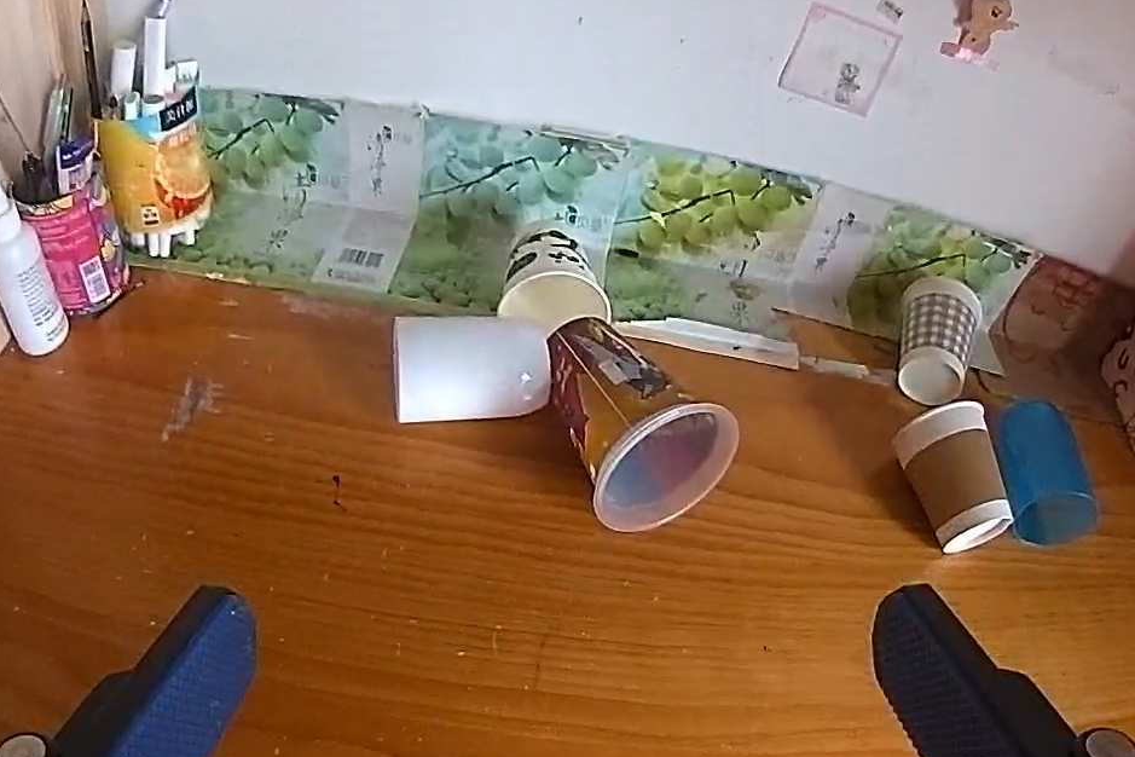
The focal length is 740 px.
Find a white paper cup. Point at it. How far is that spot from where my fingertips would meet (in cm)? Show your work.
Where the fingertips would meet: at (555, 572), depth: about 13.1 cm
White paper cup: at (457, 370), depth: about 41.9 cm
Ahead = object depth - fingertip depth = 41.9 - 13.1 = 28.8 cm
Right of the fingertips: about -5.6 cm
Down from the fingertips: about -3.9 cm
Total distance = sqrt(ahead^2 + right^2 + down^2) = sqrt(28.8^2 + (-5.6)^2 + (-3.9)^2) = 29.6 cm
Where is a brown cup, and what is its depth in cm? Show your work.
Location: (652, 463)
Edges: (614, 331), (683, 512)
Size in the image = sqrt((683 - 614)^2 + (512 - 331)^2) = 194 px
Physical size: about 11.4 cm
Depth = focal length * physical size / size in the image = 740 * 11.4 / 194 = 43.5 cm
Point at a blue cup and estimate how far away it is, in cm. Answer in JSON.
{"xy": [1041, 463], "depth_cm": 44.3}
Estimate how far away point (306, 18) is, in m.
0.46
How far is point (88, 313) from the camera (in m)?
0.46
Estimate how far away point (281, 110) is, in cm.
51.8
